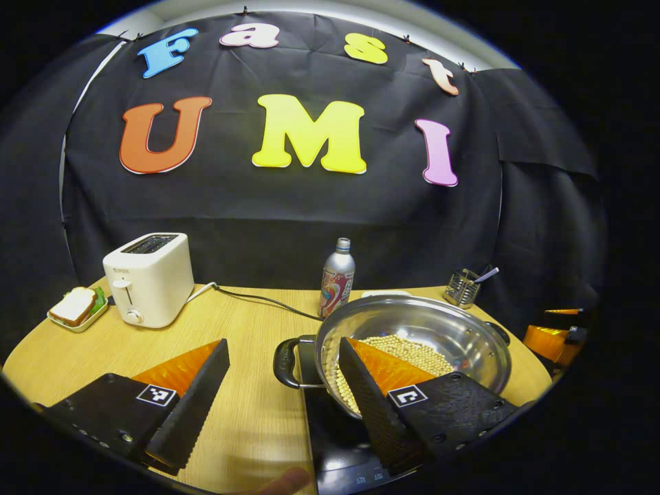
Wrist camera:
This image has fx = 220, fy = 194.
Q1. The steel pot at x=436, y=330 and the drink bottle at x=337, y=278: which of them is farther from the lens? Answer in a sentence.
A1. From the camera's viewpoint, the farther of the steel pot at x=436, y=330 and the drink bottle at x=337, y=278 is the drink bottle.

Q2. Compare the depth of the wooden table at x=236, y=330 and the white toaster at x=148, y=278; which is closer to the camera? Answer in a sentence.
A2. Looking at the wooden table at x=236, y=330 and the white toaster at x=148, y=278, what sits nearer the lens is the white toaster.

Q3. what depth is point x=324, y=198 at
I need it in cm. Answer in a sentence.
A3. The camera's distance to point x=324, y=198 comes out to 64.1cm.

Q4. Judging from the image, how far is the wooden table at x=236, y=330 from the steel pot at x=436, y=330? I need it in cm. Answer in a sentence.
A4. The segment joining the wooden table at x=236, y=330 and the steel pot at x=436, y=330 has a length of 35.8cm.

